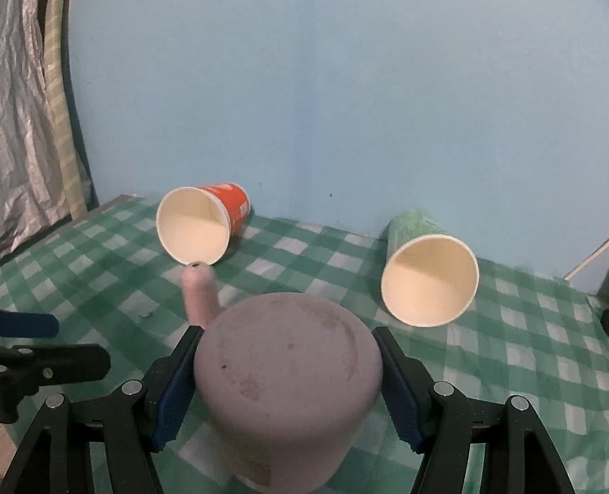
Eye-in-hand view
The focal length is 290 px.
### From the surface at (253,79), how far is the surface at (143,190)? [centimeters]
approximately 30.2 centimetres

### Which of the surface at (401,468) and the surface at (143,190) is the camera farther from?
the surface at (143,190)

### Can you tell if the surface at (255,282) is more than 20 centimetres away from the camera?
yes

### How far does the surface at (484,228) lie from the point of view of this shot? [centimeters]
approximately 31.5 centimetres

### am i right that the surface at (253,79) is further from camera than the surface at (394,52)
yes

### For this image, determine the depth of the surface at (278,21). [centimeters]
approximately 27.3 centimetres

